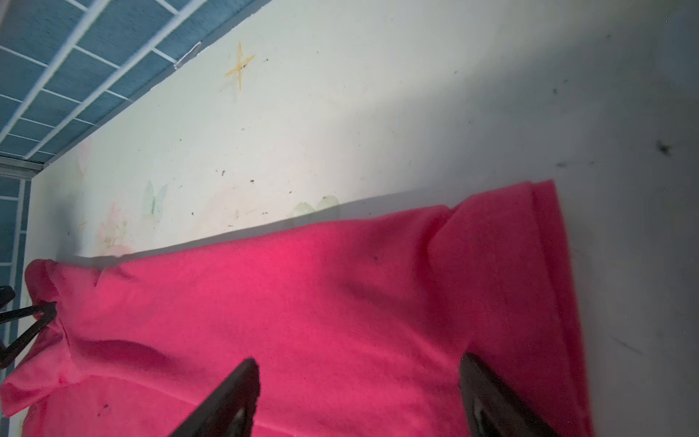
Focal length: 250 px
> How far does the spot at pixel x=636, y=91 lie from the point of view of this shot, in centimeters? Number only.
8.3
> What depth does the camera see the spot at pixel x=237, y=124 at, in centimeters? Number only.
18.4
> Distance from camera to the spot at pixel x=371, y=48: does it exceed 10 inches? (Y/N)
N.
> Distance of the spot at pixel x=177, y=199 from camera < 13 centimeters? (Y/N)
N.
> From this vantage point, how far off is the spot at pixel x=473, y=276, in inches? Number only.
3.6
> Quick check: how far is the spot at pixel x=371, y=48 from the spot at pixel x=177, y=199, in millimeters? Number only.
199
